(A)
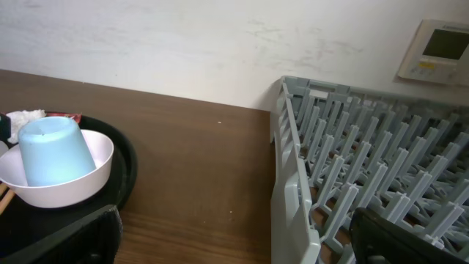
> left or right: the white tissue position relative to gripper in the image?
left
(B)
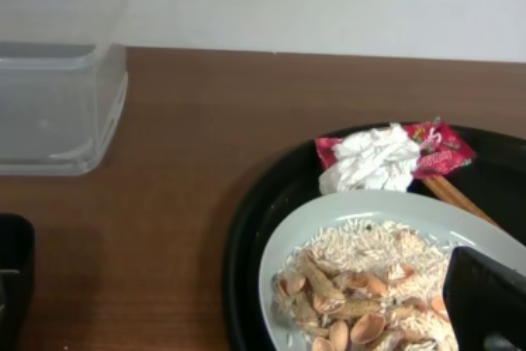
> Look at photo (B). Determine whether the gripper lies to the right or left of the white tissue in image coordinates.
left
